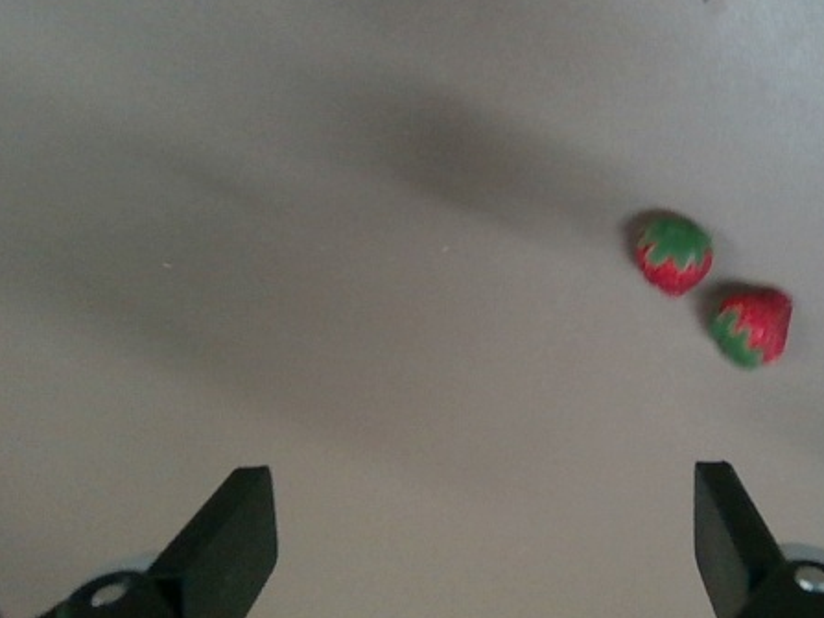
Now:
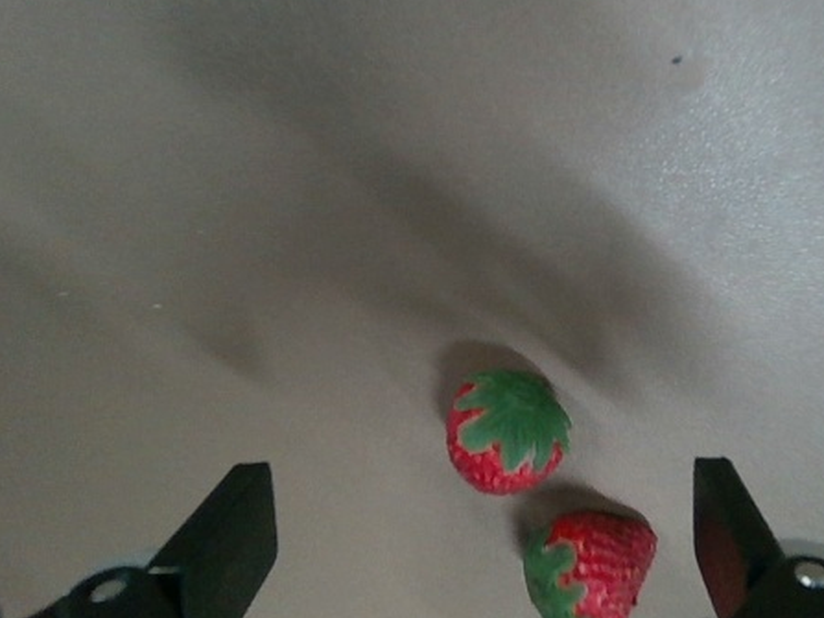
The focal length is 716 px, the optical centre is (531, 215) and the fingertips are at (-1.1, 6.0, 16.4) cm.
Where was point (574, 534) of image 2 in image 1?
[735, 302]
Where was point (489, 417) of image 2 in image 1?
[661, 244]
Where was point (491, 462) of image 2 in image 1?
[670, 269]
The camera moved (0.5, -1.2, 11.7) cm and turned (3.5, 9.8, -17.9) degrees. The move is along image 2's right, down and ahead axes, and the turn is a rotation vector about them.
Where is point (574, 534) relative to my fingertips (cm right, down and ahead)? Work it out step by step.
Same point in image 1: (735, 302)
Lens distortion: small
With the camera's turn undone = (735, 302) rotated by (-3.5, -9.8, 17.9) degrees = (569, 382)
Parallax in y = 382 - 534 = -152 px
Pixels from centre = 382 - 215 = 167 px
Depth = (focal length * move down - pixels from centre * move ahead) / parallax = (716 * (-1.2) - 167 * 11.7) / (-152) = (-859.2 - 1953.9) / (-152) = -2813.1 / (-152) = 18.5 cm
Right of the camera = (x - centre x) * depth / focal length = (574 - 531) * 18.5 / 716 = 1.1 cm
Down from the camera = (y - centre y) * depth / focal length = (534 - 215) * 18.5 / 716 = 8.2 cm
Offset = (right, down, depth) - fingertips = (1.1, 8.2, 18.5) - (-1.1, 6.0, 16.4) = (2.2, 2.2, 2.1) cm
Would the fingertips close on that exact spot? no
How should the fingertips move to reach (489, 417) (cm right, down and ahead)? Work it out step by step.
Same point in image 1: (661, 244)
Lens distortion: small
With the camera's turn undone = (661, 244) rotated by (-3.5, -9.8, 17.9) degrees = (518, 306)
Parallax in y = 306 - 417 = -111 px
Pixels from centre = 306 - 215 = 91 px
Depth = (focal length * move down - pixels from centre * move ahead) / parallax = (716 * (-1.2) - 91 * 11.7) / (-111) = (-859.2 - 1064.7) / (-111) = -1923.9 / (-111) = 17.3 cm
Right of the camera = (x - centre x) * depth / focal length = (489 - 531) * 17.3 / 716 = -1.0 cm
Down from the camera = (y - centre y) * depth / focal length = (417 - 215) * 17.3 / 716 = 4.9 cm
Offset = (right, down, depth) - fingertips = (-1.0, 4.9, 17.3) - (-1.1, 6.0, 16.4) = (0.1, -1.1, 0.9) cm
Would the fingertips close on that exact spot? maybe
